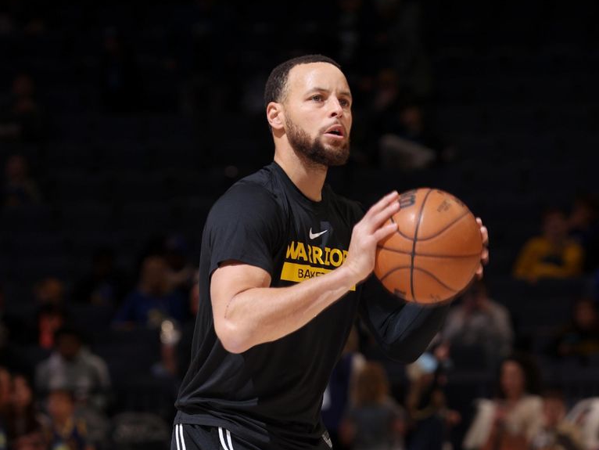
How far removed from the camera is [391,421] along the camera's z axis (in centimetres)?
1508

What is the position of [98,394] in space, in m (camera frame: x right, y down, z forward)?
(-1.65, 1.39, 15.92)

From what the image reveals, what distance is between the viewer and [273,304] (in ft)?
18.4

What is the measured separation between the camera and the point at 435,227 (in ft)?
20.3

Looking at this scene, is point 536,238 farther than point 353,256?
Yes

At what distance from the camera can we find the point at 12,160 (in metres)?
21.7

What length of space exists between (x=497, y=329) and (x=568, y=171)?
17.2ft

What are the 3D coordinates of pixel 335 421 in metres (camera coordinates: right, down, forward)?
(0.28, 1.52, 15.05)

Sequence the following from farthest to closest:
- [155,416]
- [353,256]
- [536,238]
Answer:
[536,238]
[155,416]
[353,256]

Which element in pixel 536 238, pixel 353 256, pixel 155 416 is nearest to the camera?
pixel 353 256

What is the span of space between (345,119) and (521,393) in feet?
29.0

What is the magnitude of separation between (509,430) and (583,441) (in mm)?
570

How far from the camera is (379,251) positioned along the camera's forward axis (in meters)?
6.02

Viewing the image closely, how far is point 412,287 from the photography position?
20.5 ft

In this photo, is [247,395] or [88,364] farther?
[88,364]

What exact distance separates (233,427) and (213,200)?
1530cm

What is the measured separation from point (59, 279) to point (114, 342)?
2870 millimetres

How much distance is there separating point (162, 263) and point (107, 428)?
3527mm

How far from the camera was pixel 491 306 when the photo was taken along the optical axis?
17.2 metres

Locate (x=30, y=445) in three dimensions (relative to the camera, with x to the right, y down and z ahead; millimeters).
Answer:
(-1989, 1633, 14356)

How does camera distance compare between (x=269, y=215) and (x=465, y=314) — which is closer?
(x=269, y=215)

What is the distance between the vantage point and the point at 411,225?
6.10 meters

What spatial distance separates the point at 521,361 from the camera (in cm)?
1495
